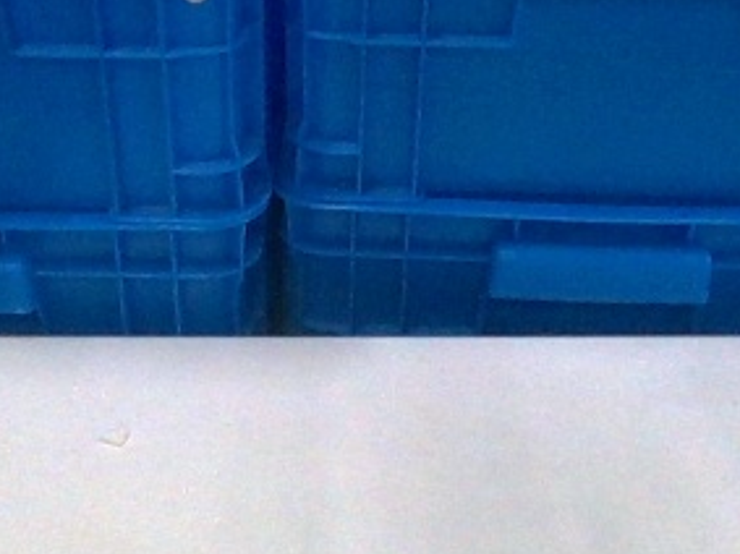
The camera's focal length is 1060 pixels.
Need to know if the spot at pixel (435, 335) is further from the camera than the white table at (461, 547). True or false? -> true
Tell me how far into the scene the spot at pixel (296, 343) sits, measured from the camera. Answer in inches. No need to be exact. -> 20 inches
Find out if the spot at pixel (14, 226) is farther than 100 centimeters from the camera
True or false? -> false
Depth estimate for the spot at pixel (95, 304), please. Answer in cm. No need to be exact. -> 50 centimeters
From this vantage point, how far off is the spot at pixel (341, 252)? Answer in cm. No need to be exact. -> 52 centimeters
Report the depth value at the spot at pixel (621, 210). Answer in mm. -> 504 millimeters
